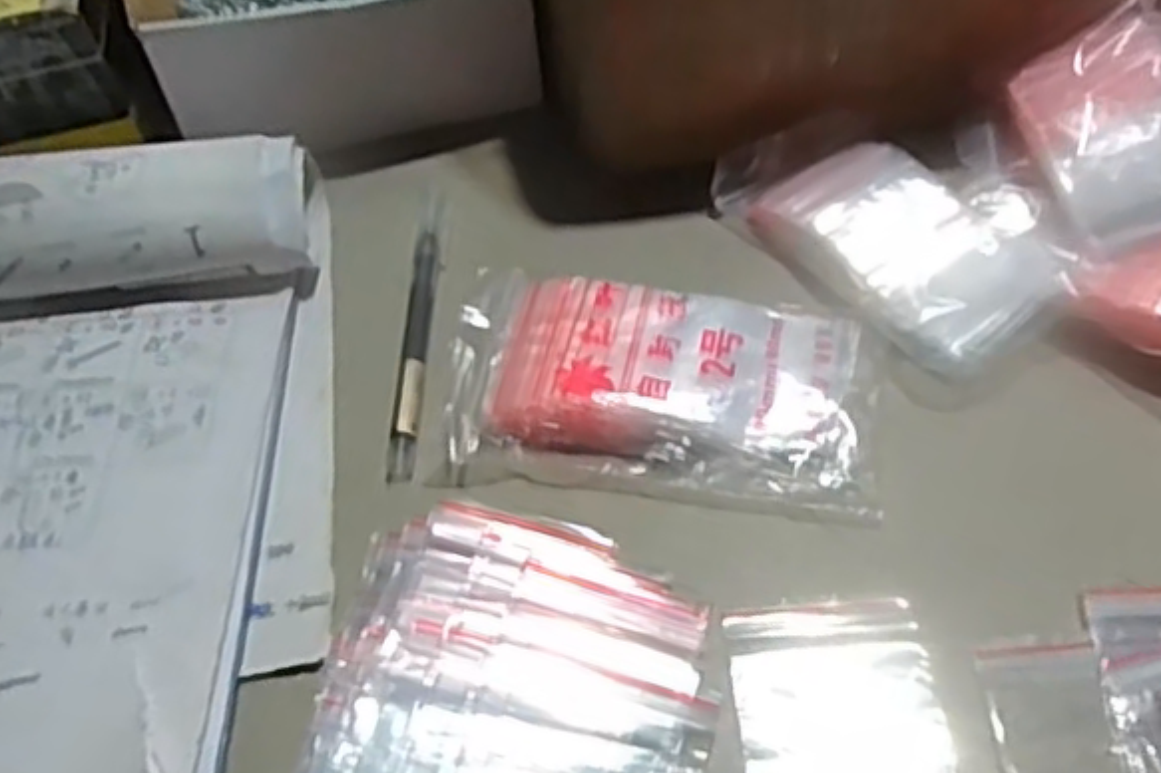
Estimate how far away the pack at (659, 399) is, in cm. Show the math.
Edge pixels: (450, 373), (868, 413)
True span across the line of sight ≈ 14.6 cm
Apparent span = sqrt((868 - 450)^2 + (413 - 373)^2) = 420 px
Focal length ≈ 1130 px
Depth = focal length * true span / apparent span = 1130 * 14.6 / 420 = 39.3 cm
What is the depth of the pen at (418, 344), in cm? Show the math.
Edge pixels: (435, 205), (398, 484)
True span across the line of sight ≈ 10.6 cm
Apparent span = sqrt((435 - 398)^2 + (484 - 205)^2) = 281 px
Depth = focal length * true span / apparent span = 1130 * 10.6 / 281 = 42.6 cm
